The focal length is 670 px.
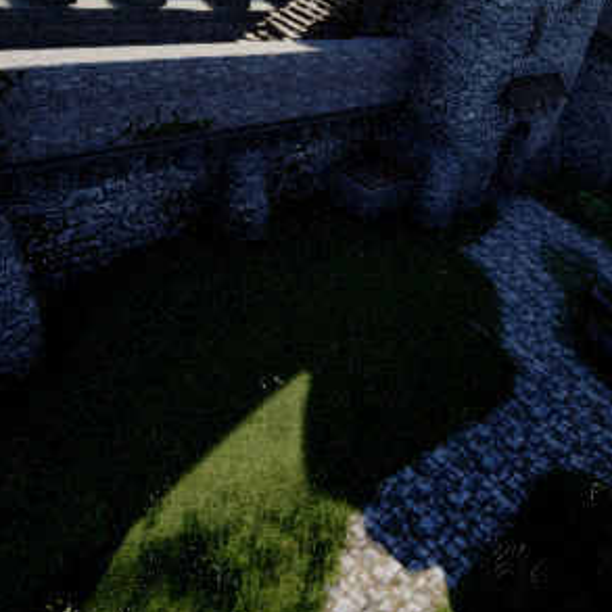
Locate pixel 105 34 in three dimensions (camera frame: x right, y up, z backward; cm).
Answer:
(-628, 877, -2195)

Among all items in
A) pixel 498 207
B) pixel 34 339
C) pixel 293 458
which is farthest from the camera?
pixel 498 207

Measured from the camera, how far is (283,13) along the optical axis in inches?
939

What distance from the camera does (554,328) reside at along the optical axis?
2354 cm

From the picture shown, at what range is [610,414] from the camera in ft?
65.7

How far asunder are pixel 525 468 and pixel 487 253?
1089 cm

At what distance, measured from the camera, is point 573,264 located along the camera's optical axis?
1093 inches

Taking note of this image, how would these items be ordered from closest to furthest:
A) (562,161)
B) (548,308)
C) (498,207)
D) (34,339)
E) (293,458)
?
(293,458), (34,339), (548,308), (498,207), (562,161)

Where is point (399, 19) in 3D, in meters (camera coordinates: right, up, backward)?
(3.92, 12.25, -26.92)

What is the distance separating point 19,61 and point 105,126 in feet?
9.21

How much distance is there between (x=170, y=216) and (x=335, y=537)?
1220 centimetres

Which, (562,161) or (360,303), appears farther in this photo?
(562,161)

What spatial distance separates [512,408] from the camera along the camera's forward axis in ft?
65.5

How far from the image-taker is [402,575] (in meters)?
15.6

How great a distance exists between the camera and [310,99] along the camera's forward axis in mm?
23888

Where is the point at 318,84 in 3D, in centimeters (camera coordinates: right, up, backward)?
(45, 806, -2372)

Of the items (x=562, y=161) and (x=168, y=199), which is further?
(x=562, y=161)

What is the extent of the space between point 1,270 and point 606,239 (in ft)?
80.6

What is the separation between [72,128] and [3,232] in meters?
3.13

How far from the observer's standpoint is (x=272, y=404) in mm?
19370

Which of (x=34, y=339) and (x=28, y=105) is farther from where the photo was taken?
(x=34, y=339)

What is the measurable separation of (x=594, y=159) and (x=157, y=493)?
3047cm

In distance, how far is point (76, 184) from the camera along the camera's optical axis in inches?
808
